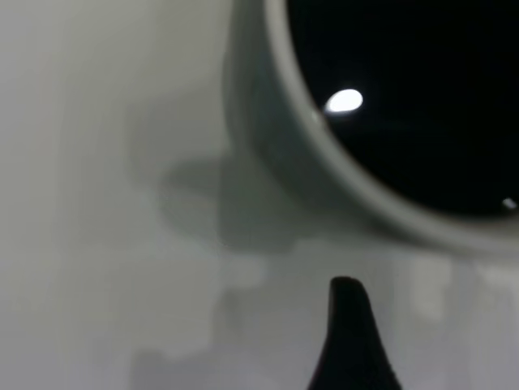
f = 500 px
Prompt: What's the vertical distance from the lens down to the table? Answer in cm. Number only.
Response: 17.9

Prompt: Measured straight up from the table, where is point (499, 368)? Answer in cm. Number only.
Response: 0.0

